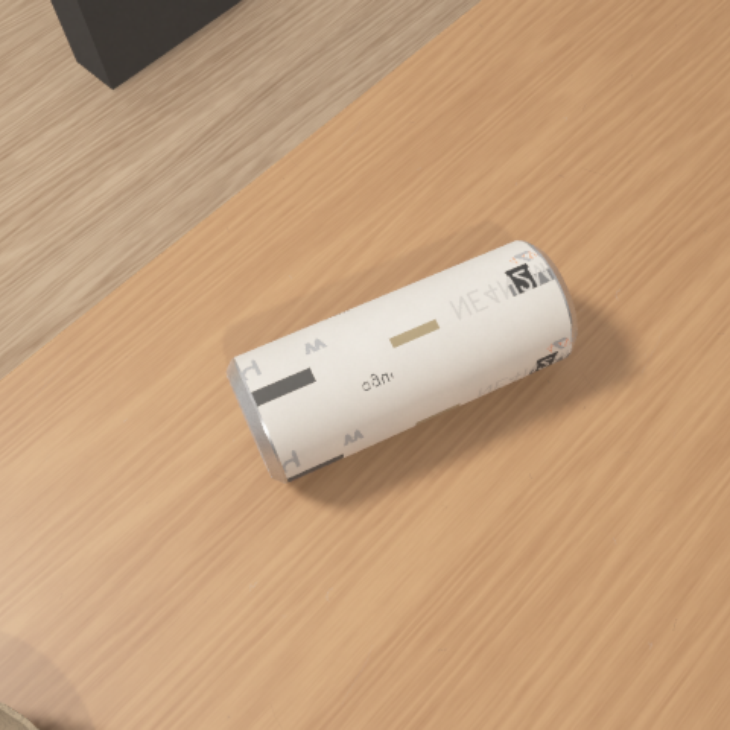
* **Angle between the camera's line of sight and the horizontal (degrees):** 61 degrees
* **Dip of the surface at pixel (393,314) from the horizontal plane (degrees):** 15 degrees
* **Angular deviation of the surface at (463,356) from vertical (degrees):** 45 degrees
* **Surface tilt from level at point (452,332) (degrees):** 23 degrees
